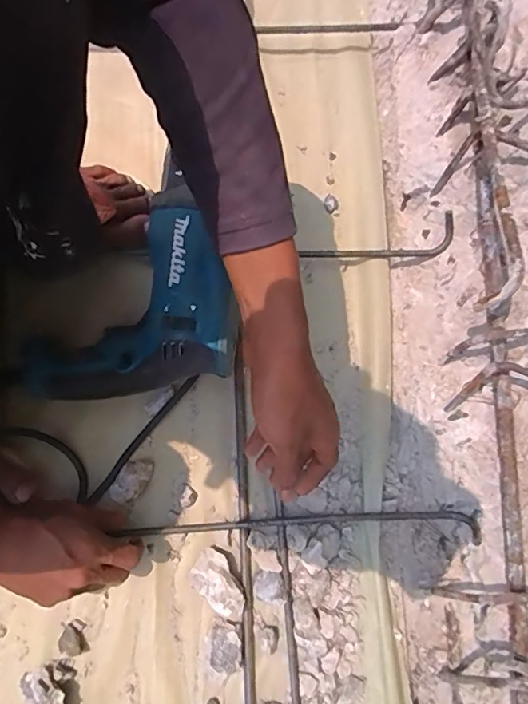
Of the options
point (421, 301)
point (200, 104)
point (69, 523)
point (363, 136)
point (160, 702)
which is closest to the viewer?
point (200, 104)

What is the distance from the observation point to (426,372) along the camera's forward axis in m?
0.500

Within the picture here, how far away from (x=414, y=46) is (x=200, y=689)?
2.190ft

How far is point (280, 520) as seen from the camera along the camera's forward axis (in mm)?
457

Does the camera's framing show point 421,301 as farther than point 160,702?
Yes

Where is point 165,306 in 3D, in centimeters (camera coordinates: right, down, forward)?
(-8.6, -3.8, 42.7)

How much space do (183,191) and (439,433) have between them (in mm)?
317

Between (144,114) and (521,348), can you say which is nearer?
(521,348)

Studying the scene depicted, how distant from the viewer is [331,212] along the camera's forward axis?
551 mm

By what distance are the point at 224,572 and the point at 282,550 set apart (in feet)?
0.190

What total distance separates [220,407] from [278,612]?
195 millimetres

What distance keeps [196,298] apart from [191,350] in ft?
0.147

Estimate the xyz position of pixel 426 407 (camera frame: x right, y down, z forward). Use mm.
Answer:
(150, 54, 494)

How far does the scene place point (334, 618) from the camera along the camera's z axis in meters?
0.442

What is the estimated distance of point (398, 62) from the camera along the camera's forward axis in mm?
569

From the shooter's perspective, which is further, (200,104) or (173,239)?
(173,239)

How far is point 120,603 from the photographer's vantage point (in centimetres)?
43.9

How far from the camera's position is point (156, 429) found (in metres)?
0.486

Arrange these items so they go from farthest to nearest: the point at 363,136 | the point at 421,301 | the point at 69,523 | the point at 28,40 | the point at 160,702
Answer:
the point at 363,136 > the point at 421,301 > the point at 160,702 > the point at 69,523 > the point at 28,40

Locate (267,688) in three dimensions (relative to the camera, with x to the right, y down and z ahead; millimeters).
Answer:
(2, 295, 428)

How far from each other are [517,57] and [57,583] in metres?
0.595

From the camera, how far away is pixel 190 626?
438mm

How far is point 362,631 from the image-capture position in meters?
0.450
